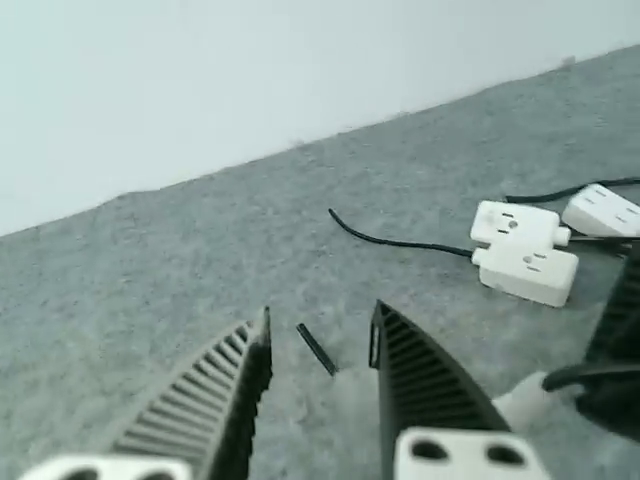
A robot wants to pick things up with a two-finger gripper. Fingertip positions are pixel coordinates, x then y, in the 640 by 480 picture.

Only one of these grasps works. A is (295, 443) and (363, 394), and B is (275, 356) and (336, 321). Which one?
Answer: B

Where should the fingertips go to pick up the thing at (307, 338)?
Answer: [[298, 368], [337, 340]]

